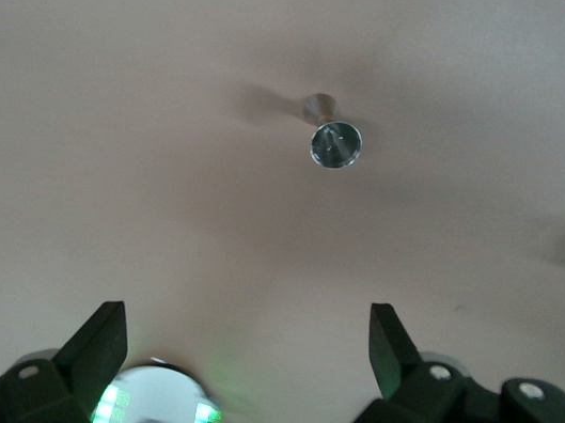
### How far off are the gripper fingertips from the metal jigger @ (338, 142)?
24.7cm

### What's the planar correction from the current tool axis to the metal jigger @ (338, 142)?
right by 7.0cm; up by 6.9cm

